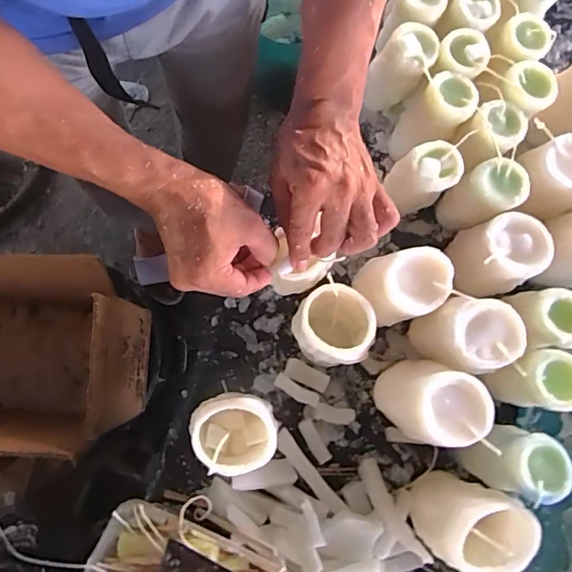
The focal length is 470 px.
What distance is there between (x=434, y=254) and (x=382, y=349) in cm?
13.6

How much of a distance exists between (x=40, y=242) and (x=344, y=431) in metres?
0.99

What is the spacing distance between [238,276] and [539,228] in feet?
0.93

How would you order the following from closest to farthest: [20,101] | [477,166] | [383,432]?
[20,101] → [477,166] → [383,432]

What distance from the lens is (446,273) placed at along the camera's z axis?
17.30 inches

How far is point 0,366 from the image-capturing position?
784 millimetres

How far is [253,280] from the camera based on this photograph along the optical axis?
1.340ft

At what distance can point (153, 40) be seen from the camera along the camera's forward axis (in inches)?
19.53

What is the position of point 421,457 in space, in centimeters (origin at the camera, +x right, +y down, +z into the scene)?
(13.6, 17.3, 51.3)

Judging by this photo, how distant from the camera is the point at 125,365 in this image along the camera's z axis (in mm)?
682

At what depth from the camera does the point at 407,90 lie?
524 mm

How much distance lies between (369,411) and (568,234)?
260 mm

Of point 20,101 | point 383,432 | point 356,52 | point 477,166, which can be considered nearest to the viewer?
point 20,101

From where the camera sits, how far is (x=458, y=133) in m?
0.49

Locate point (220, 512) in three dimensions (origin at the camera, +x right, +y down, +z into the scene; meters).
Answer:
(-0.063, 0.212, 0.463)

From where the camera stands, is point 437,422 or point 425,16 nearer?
point 437,422

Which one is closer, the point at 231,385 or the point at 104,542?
the point at 104,542

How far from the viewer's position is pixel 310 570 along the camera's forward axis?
0.44 meters

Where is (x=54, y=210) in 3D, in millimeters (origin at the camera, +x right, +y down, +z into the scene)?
(-604, -197, 1178)

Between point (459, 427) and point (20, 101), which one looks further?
point (459, 427)

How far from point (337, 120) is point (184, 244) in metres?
0.16

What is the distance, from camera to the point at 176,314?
3.800 ft

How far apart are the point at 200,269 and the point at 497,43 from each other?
383mm
